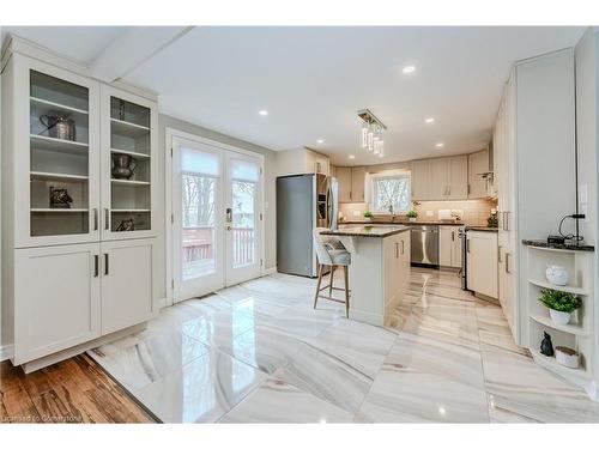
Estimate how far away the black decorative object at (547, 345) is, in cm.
195.4
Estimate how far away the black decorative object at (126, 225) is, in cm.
258.9
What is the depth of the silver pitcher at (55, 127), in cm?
214.6
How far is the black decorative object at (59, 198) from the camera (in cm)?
218.2
